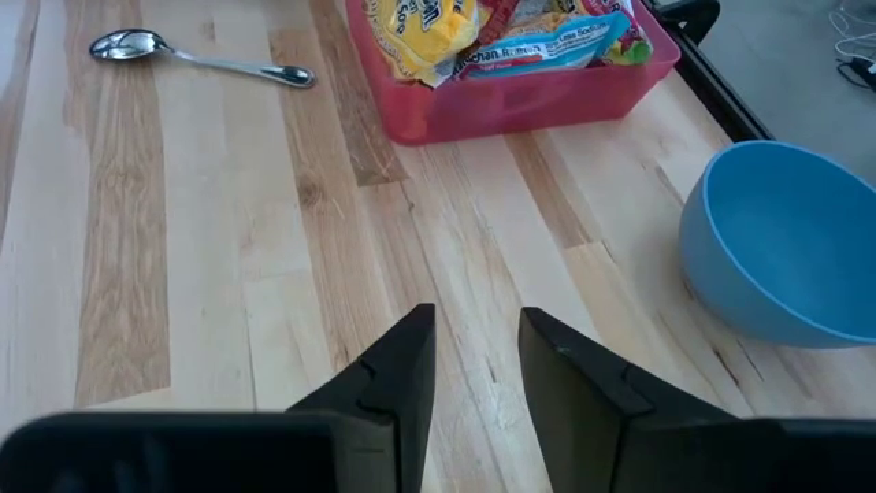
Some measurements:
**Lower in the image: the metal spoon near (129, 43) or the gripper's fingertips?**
the gripper's fingertips

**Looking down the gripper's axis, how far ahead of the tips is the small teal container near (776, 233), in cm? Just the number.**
23.0

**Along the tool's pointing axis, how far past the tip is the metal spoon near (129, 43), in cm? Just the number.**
29.7

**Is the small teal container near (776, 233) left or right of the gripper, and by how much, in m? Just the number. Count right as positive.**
0.252

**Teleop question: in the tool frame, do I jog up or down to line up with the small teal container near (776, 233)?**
down

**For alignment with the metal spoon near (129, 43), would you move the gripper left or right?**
left

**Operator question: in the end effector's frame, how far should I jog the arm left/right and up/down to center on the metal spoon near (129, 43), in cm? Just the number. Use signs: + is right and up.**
(-26.1, 8.5)

